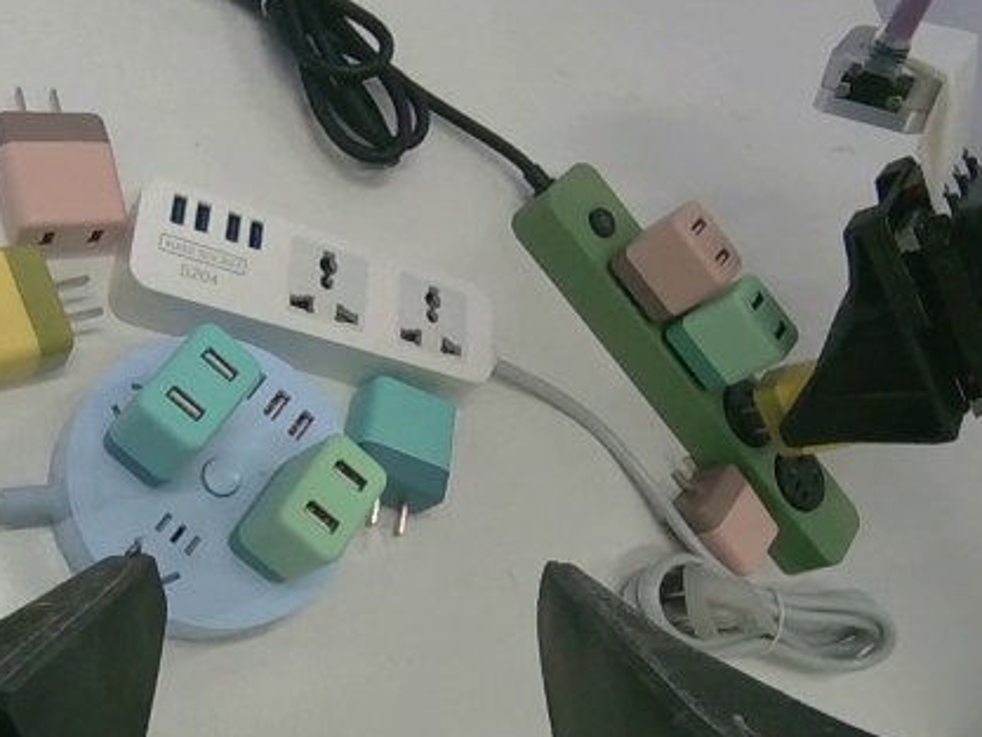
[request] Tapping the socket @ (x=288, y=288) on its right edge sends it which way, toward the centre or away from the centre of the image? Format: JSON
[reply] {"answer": "away from the centre"}
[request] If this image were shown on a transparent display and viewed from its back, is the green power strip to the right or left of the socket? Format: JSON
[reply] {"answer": "left"}
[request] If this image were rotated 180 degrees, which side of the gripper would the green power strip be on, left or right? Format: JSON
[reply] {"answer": "left"}
